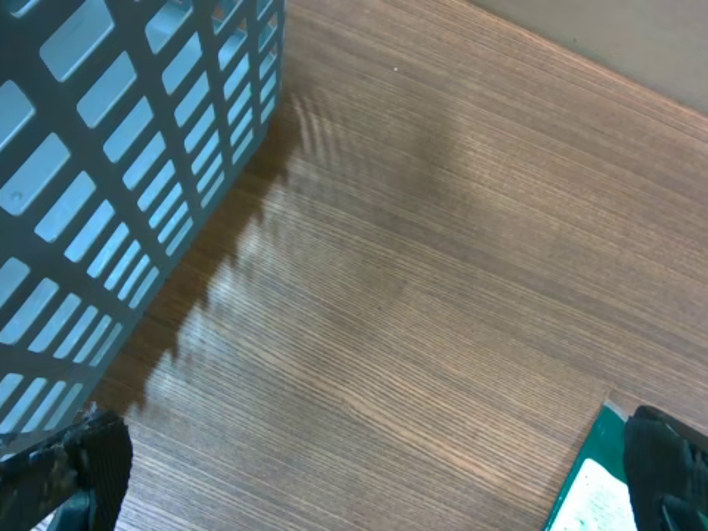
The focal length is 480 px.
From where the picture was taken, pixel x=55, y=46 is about 13.9 cm away.
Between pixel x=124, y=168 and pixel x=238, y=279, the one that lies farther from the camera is pixel x=238, y=279.
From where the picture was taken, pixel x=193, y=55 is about 20.5 cm away.
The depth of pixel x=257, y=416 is 30.8 cm.
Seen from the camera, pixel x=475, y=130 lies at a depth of 39.9 cm.
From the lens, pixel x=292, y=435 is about 30.5 cm away.
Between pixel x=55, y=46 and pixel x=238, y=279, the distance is 21.3 cm.
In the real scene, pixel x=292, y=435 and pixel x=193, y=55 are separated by 22.3 cm, point to point.
